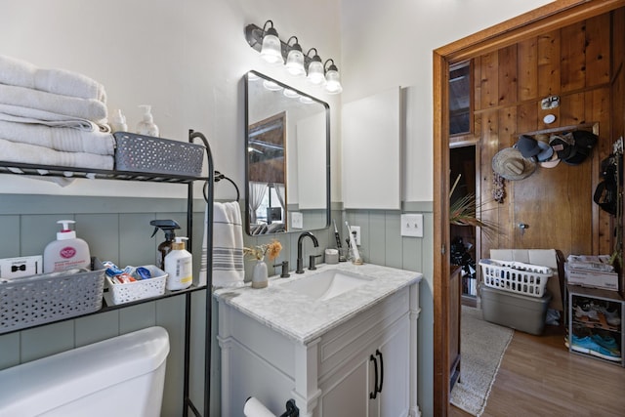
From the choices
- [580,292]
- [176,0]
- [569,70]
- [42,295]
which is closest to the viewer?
[42,295]

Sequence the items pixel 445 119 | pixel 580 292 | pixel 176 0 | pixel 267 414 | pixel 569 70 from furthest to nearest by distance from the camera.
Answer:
pixel 569 70 > pixel 580 292 > pixel 445 119 > pixel 176 0 > pixel 267 414

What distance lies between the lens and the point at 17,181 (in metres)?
0.73

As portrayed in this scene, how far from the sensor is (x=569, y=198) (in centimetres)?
258

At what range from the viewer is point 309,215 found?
1567mm

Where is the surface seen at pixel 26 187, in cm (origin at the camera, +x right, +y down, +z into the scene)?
(-79, -6, 74)

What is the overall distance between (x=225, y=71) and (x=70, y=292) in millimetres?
986

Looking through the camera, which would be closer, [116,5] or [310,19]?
[116,5]

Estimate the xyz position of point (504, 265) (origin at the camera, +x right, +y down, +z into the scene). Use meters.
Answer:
(1.92, 0.57, 2.66)

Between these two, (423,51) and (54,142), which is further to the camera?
(423,51)

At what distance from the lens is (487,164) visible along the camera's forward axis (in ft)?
9.93

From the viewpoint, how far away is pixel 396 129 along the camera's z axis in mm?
1460

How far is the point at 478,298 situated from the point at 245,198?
321cm

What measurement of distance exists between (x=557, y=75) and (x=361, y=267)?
2862 mm

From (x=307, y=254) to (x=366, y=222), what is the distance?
1.42 feet

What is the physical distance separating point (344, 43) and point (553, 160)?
2443mm

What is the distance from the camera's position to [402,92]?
1.49m

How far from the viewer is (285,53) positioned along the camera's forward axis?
1393 millimetres

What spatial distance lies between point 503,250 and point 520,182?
0.75 meters

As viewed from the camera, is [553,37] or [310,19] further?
[553,37]

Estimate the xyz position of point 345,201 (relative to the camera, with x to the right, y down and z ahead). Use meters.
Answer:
(0.21, -0.04, 1.75)

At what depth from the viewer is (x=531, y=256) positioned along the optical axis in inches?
106

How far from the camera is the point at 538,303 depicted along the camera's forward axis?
7.92ft
